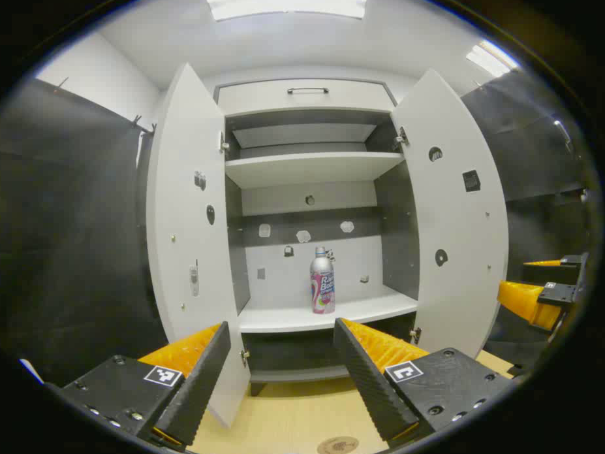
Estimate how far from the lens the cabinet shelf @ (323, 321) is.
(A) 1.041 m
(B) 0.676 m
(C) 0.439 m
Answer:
(C)
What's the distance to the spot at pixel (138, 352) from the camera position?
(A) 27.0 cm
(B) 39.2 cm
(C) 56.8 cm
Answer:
(C)
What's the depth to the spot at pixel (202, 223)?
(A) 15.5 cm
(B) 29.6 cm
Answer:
(B)
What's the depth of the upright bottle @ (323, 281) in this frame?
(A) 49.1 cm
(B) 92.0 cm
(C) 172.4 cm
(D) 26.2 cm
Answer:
(A)
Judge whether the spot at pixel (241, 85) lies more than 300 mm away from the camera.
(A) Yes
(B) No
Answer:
(A)
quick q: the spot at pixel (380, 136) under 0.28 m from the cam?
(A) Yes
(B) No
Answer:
(B)
